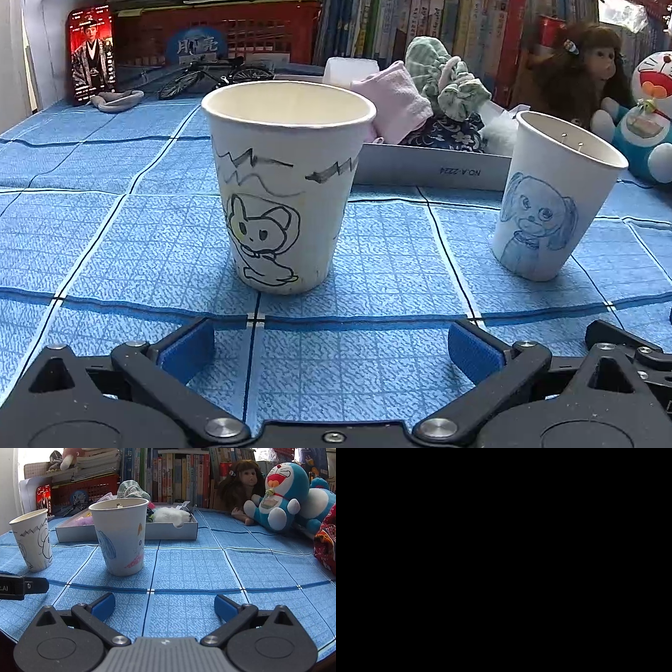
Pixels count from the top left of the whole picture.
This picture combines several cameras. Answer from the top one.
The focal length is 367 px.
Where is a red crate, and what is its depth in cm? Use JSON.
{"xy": [262, 21], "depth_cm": 48.7}
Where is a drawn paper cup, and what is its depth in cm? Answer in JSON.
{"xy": [282, 184], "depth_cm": 13.8}
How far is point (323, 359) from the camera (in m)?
0.149
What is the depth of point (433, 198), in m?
0.271
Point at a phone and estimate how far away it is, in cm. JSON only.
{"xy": [91, 54], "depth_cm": 41.7}
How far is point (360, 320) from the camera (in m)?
0.170
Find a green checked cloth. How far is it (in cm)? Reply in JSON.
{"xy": [443, 71], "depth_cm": 29.6}
